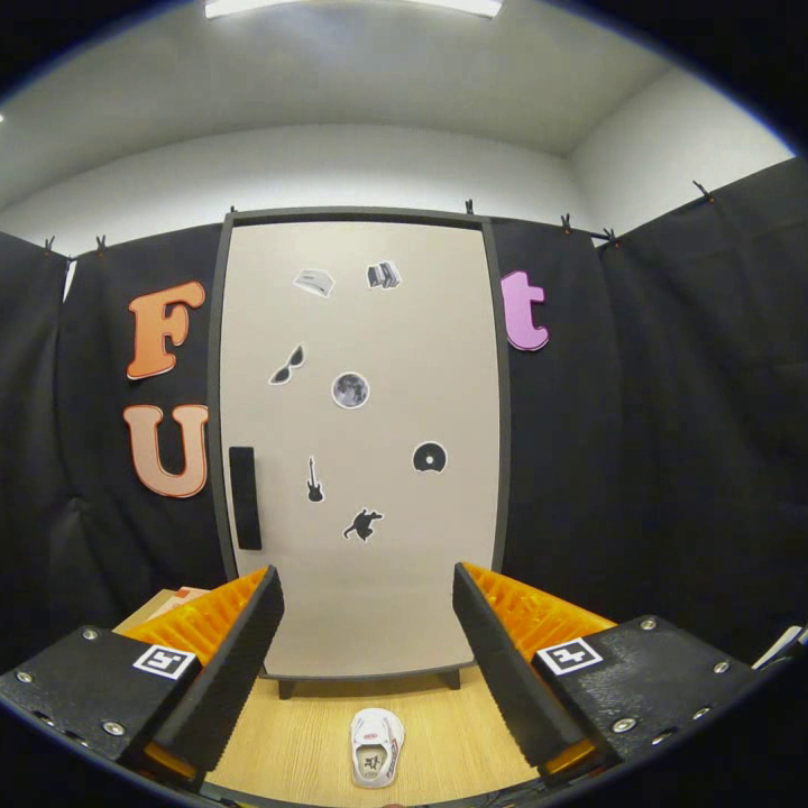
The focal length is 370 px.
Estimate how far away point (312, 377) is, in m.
0.41
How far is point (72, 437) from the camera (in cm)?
91.5
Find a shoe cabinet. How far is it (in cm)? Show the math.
Pixel: (360, 449)
Edges: (217, 445), (506, 442)
Span in pixels = sqrt((506 - 217)**2 + (445 - 442)**2) = 289 px
Physical span ~ 34.2 cm
Distance from the camera = focal length * physical span / span in pixels = 370 * 34.2 / 289 = 43.8 cm
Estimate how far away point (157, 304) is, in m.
0.96
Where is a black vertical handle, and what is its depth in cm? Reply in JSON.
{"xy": [244, 497], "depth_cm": 39.3}
